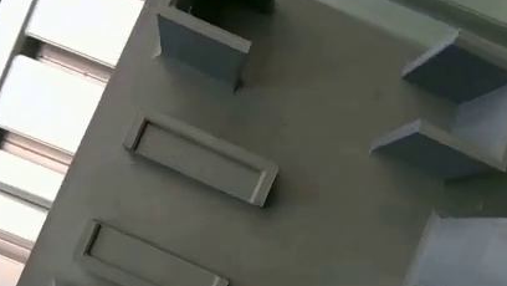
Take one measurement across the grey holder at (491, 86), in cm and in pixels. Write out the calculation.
True size: about 5.1 cm
Opposite edges: (432, 175), (486, 42)
Apparent size = sqrt((486 - 432)^2 + (175 - 42)^2) = 144 px
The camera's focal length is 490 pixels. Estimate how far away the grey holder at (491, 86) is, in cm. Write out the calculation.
Depth = focal length * true size / apparent size = 490 * 5.1 / 144 = 17.4 cm
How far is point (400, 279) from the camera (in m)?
0.198
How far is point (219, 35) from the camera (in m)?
0.159
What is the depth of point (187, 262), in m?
0.187
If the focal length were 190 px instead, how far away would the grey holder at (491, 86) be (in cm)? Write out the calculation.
Depth = focal length * true size / apparent size = 190 * 5.1 / 144 = 6.7 cm
